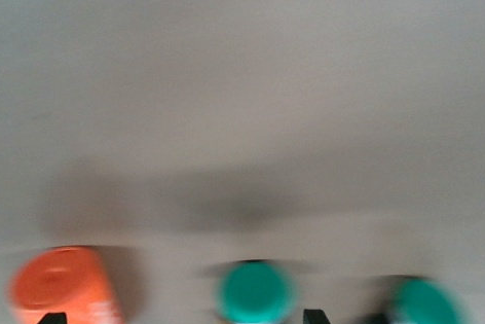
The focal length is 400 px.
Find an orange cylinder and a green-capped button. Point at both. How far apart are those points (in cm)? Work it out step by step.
Orange cylinder: at (64, 280), depth: about 20.9 cm
Green-capped button: at (256, 292), depth: about 21.1 cm
Difference in the image plane: about 10.2 cm
Depth difference = 21.1 - 20.9 = 0.2 cm
Straight-line distance = sqrt(difference in the image plane^2 + depth difference^2) = sqrt(10.2^2 + 0.2^2) = 10.2 cm
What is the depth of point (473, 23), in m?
0.154
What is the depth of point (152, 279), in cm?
23.9
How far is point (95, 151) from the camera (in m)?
0.192
